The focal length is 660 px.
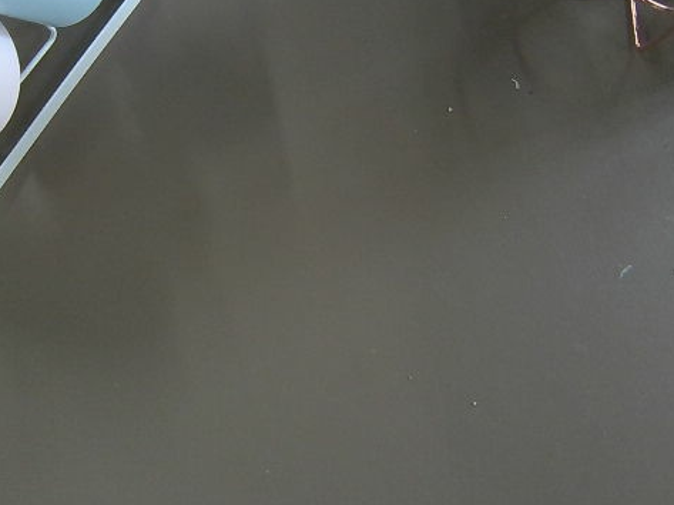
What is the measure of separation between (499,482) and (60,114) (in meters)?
0.350

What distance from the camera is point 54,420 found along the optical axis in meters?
0.390

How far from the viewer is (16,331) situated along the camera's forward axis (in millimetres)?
393

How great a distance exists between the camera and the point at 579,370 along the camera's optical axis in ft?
1.356

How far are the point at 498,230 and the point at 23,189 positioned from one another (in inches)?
11.60

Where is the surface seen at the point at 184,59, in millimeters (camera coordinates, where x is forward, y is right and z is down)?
(414, -96, -122)

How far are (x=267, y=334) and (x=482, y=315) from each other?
13.3 cm

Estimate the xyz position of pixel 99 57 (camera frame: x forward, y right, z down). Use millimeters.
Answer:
(410, -150, -123)

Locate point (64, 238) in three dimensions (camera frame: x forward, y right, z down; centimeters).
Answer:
(40.0, -16.6, -0.8)

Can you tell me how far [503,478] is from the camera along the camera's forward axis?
0.405 metres

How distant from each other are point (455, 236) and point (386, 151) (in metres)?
0.068

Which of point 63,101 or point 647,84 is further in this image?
point 647,84

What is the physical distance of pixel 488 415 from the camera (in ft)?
1.336

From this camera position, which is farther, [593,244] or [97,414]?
[593,244]

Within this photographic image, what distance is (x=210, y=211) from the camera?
16.02 inches

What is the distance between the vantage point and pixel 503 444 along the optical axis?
16.00 inches

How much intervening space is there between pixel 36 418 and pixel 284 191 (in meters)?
0.200

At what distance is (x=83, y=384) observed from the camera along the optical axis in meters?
0.393

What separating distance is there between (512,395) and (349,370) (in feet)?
0.329

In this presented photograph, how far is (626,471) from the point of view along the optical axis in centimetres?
41.0
